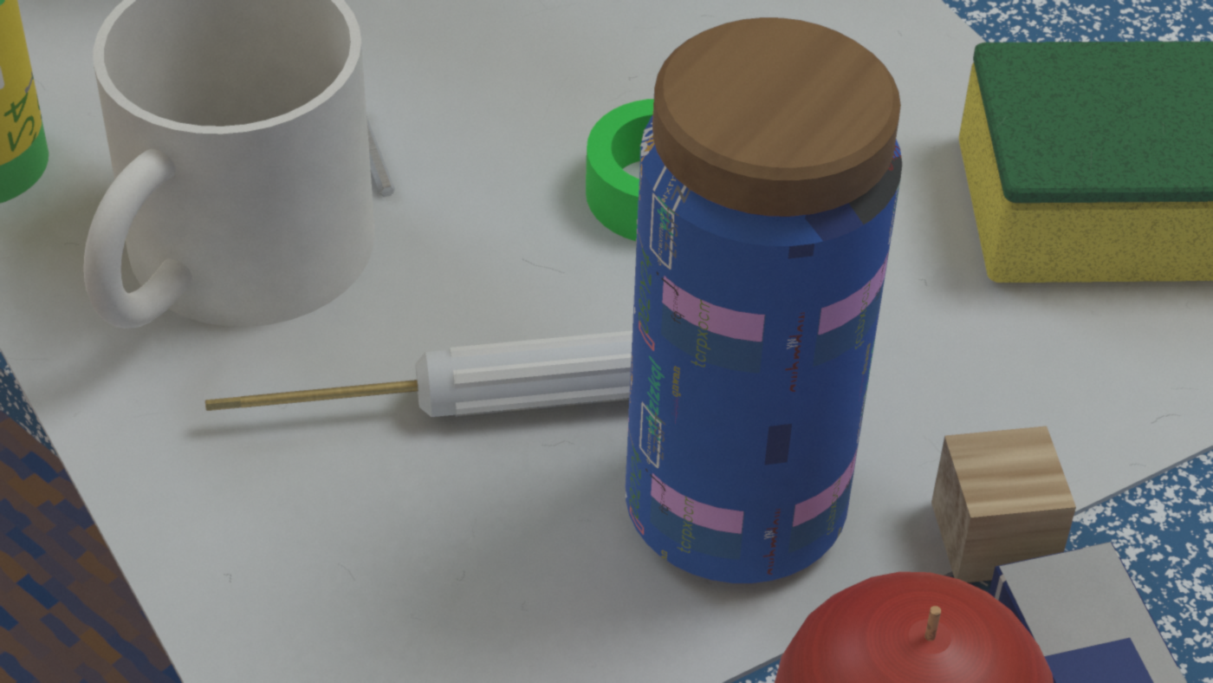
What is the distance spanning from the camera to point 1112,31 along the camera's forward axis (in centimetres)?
78.7

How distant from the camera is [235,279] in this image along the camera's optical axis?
2.180 ft

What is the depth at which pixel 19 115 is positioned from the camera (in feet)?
2.290

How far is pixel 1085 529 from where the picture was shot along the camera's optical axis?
637 mm

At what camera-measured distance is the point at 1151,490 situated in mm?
647

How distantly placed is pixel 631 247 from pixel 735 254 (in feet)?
0.607

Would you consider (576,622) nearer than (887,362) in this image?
Yes

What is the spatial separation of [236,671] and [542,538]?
91 mm

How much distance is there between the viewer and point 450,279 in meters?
0.695

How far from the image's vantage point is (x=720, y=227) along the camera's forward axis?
520 mm

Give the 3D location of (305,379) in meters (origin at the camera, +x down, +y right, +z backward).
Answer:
(0.011, -0.088, -0.665)

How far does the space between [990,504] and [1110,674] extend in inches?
2.20

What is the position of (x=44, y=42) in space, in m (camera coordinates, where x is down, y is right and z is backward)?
(-0.100, -0.189, -0.767)

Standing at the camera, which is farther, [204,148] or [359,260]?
[359,260]

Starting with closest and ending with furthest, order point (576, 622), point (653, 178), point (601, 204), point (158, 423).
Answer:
point (653, 178)
point (576, 622)
point (158, 423)
point (601, 204)

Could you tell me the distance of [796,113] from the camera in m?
0.519

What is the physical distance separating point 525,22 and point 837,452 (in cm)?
25.3
